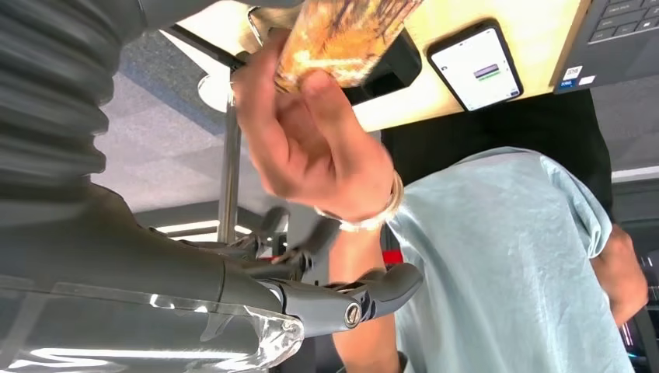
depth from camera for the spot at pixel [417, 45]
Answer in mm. About 436 mm.
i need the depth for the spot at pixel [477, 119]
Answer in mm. About 625 mm.
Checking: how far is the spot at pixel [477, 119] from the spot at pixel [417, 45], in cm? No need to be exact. About 25 cm.
